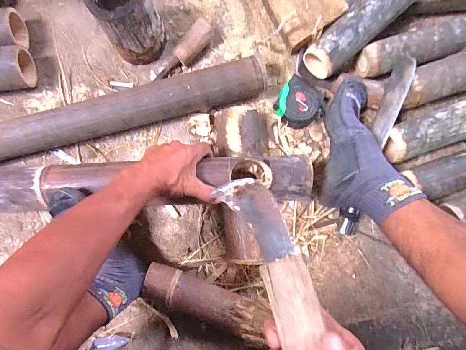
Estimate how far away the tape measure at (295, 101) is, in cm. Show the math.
Edge pixels: (312, 85), (286, 124)
Actual size ≈ 8.9 cm
Size in the image = √((312 - 286)² + (124 - 85)²) = 47 px
Focal length ≈ 320 px
Depth = focal length × actual size / size in the image = 320 × 8.9 / 47 = 60.6 cm
